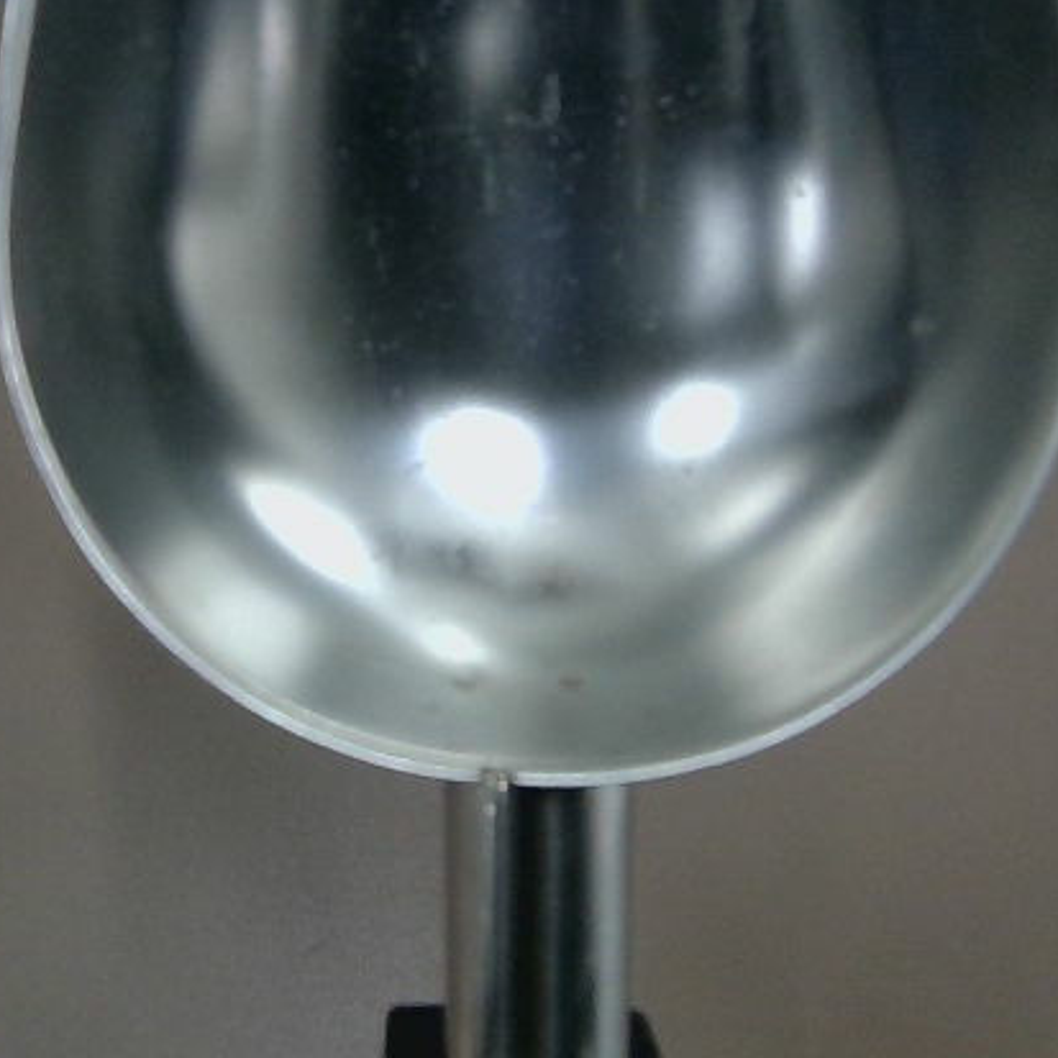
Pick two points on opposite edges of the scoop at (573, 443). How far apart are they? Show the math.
True span ≈ 12.8 cm
Endpoints: (29, 443), (1056, 443)
Apparent span = 1056 - 29 = 1027 px
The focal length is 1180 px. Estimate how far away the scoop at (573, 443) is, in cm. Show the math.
Depth = focal length · true span / apparent span = 1180 · 12.8 / 1027 = 14.7 cm
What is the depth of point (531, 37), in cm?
14.5
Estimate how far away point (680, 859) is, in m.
0.324
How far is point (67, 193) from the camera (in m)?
0.145
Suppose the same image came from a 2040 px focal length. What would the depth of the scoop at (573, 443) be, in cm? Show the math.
Depth = focal length · true span / apparent span = 2040 · 12.8 / 1027 = 25.4 cm
